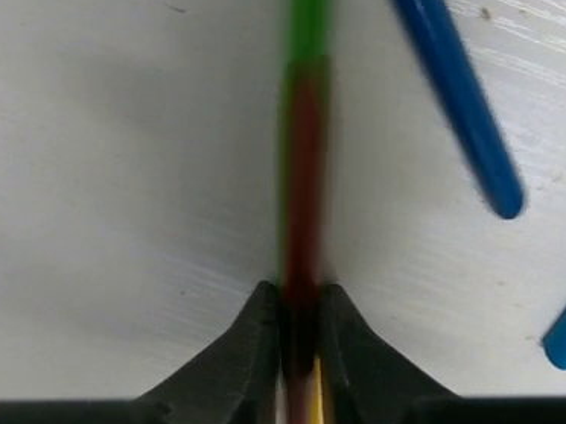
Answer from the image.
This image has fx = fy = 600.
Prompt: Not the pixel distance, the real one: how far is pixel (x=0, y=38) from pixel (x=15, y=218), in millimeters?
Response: 45 millimetres

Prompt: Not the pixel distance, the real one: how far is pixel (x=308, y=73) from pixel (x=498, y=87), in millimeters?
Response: 36 millimetres

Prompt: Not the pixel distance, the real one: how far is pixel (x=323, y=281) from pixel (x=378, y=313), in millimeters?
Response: 17 millimetres

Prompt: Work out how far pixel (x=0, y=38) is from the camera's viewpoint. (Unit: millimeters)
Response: 118 millimetres

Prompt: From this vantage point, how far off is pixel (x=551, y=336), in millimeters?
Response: 146 millimetres

